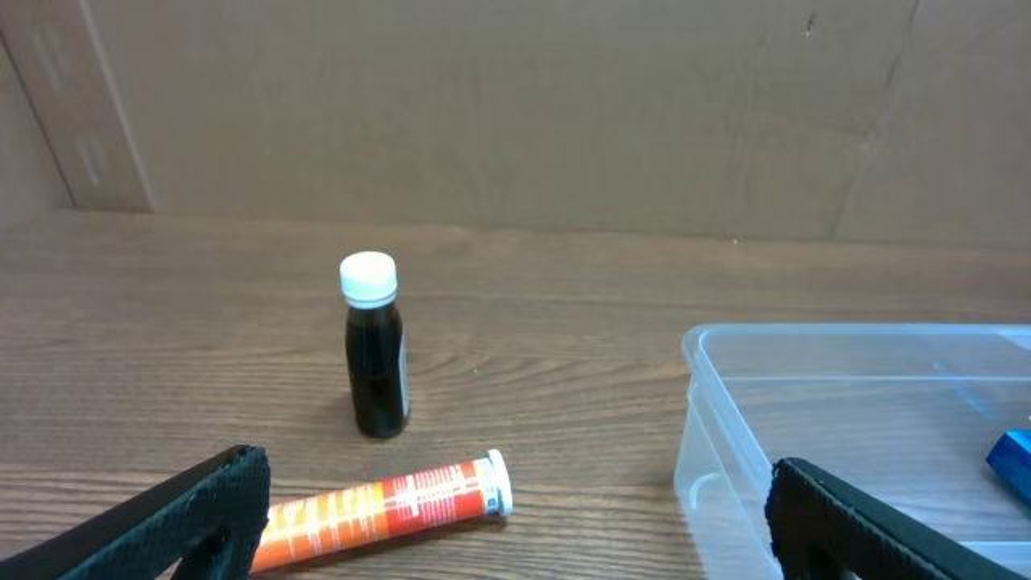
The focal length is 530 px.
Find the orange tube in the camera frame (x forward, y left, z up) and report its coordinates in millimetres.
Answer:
(247, 85, -109)
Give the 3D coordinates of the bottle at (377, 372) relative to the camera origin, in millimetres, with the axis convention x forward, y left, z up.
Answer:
(300, 81, -46)
